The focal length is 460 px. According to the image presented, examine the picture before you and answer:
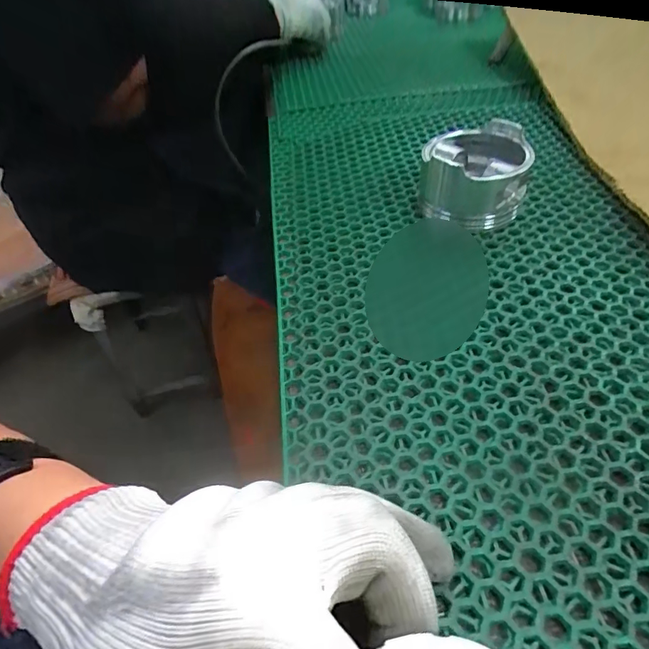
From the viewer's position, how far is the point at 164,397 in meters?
1.066

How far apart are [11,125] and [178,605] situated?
61.8 cm

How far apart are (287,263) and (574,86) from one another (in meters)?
0.524

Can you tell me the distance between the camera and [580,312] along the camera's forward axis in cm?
28.0

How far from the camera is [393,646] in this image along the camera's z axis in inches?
5.37

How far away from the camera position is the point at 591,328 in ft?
0.885

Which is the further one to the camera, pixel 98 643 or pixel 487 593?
pixel 487 593

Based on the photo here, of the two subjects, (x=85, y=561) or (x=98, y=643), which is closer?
(x=98, y=643)

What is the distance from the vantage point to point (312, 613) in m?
0.129

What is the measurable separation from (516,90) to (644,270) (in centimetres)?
31.1

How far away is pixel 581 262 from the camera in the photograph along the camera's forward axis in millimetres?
310

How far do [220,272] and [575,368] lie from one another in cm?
53.6

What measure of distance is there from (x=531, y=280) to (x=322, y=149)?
25.4 cm

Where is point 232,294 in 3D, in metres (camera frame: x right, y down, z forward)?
(-0.147, -0.048, 0.734)

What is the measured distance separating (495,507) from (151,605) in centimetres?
14.5

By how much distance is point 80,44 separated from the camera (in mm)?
377

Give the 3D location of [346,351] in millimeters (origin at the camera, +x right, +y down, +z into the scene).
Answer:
(13, 16, 274)

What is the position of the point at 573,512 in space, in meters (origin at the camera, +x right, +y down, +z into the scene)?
(0.108, 0.082, 0.200)

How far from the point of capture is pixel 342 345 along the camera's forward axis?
0.910ft

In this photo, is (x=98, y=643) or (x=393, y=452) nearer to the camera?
(x=98, y=643)

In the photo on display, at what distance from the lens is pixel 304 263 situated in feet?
1.092

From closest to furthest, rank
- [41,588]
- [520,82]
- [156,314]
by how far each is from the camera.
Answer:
[41,588], [520,82], [156,314]

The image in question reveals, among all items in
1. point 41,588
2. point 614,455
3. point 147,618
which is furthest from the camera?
point 614,455
